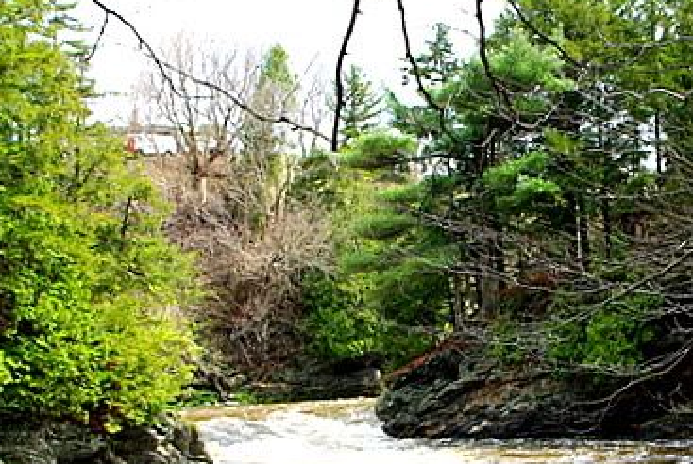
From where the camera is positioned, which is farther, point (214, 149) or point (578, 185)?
point (214, 149)

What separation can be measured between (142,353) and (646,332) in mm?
8156

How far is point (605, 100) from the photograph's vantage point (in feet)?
9.31

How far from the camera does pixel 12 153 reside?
1403cm

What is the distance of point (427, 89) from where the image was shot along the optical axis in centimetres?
181

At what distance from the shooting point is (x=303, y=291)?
3146 centimetres

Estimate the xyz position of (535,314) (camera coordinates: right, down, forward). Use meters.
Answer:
(3.22, 1.39, 18.39)

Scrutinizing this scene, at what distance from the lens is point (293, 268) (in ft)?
102

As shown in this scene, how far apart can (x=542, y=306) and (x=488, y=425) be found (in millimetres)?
2446

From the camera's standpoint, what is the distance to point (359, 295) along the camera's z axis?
30120mm

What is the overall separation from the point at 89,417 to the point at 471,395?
7185 millimetres

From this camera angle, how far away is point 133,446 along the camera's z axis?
14084mm

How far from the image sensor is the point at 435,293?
2216 cm

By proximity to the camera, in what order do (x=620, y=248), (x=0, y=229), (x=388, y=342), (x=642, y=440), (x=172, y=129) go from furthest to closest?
(x=172, y=129) > (x=388, y=342) > (x=642, y=440) > (x=0, y=229) > (x=620, y=248)

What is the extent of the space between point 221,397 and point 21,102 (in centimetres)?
1587

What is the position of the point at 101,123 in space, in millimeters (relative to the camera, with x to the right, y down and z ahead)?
(-3202, -1407, 15126)

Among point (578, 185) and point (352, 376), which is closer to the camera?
point (578, 185)

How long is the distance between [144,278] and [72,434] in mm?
2422

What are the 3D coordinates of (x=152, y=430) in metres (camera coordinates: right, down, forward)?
(-2.49, 2.58, 14.29)

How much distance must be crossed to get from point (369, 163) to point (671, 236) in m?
15.6

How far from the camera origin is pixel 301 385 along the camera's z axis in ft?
98.7

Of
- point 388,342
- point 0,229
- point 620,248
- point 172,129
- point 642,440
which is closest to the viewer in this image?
point 620,248
